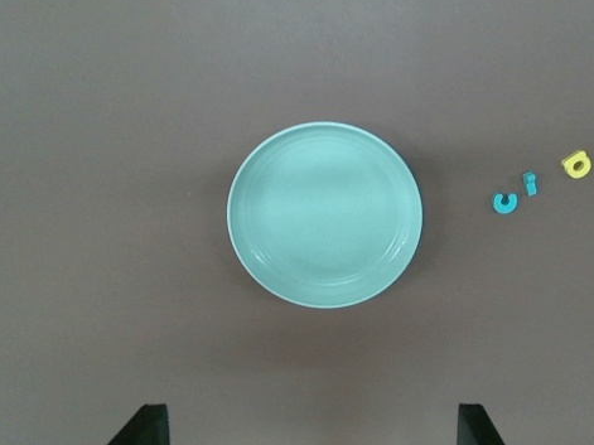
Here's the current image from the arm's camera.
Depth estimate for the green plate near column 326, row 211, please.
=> 51.5 cm
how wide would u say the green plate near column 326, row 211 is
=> 19.7 cm
